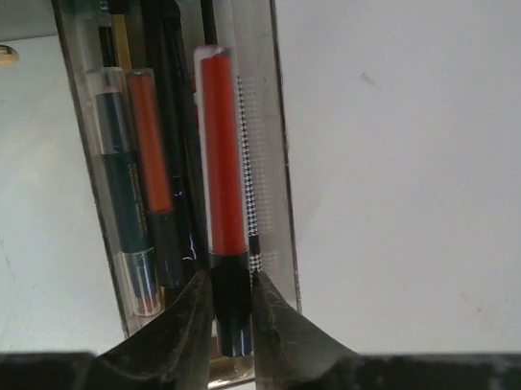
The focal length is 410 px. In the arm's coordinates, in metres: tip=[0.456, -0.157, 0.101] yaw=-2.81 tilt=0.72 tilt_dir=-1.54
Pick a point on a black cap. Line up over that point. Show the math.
Black cap: pixel (231, 302)
Spot straight below the gripper: (231, 280)
Offset right in the image ≈ -0.004 m
Offset up in the image ≈ -0.004 m
Image right, in the arm's axes = (cos(yaw), sin(yaw)) = (cos(-2.81), sin(-2.81)) = (-0.946, -0.326)
Image up, in the arm's axes = (-sin(yaw), cos(yaw)) = (0.326, -0.946)
Move = offset right × image right + offset up × image up = -0.004 × (-0.946, -0.326) + (-0.004) × (0.326, -0.946) = (0.002, 0.005) m
Goal = tip + move = (0.456, -0.157) + (0.002, 0.005) = (0.458, -0.152) m
Length of the move = √(0.002² + 0.005²) = 0.005 m
Lined up before the move (within 0.02 m)? 0.005 < 0.02, so yes
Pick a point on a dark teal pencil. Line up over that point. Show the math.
Dark teal pencil: pixel (115, 172)
Spot straight below the gripper: (231, 280)
Offset right in the image ≈ -0.039 m
Offset up in the image ≈ 0.036 m
Image right, in the arm's axes = (cos(yaw), sin(yaw)) = (cos(-2.81), sin(-2.81)) = (-0.946, -0.326)
Image up, in the arm's axes = (-sin(yaw), cos(yaw)) = (0.326, -0.946)
Move = offset right × image right + offset up × image up = -0.039 × (-0.946, -0.326) + 0.036 × (0.326, -0.946) = (0.049, -0.021) m
Goal = tip + move = (0.456, -0.157) + (0.049, -0.021) = (0.505, -0.178) m
Length of the move = √(0.049² + (-0.021)²) = 0.053 m
Lined up before the move (within 0.02 m)? 0.053 ≥ 0.02, so no
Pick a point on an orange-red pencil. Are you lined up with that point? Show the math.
Orange-red pencil: pixel (149, 144)
Spot straight below the gripper: (231, 280)
Offset right in the image ≈ -0.025 m
Offset up in the image ≈ 0.049 m
Image right, in the arm's axes = (cos(yaw), sin(yaw)) = (cos(-2.81), sin(-2.81)) = (-0.946, -0.326)
Image up, in the arm's axes = (-sin(yaw), cos(yaw)) = (0.326, -0.946)
Move = offset right × image right + offset up × image up = -0.025 × (-0.946, -0.326) + 0.049 × (0.326, -0.946) = (0.040, -0.038) m
Goal = tip + move = (0.456, -0.157) + (0.040, -0.038) = (0.496, -0.195) m
Length of the move = √(0.040² + (-0.038)²) = 0.055 m
Lined up (within 0.02 m)? 0.055 ≥ 0.02, so no
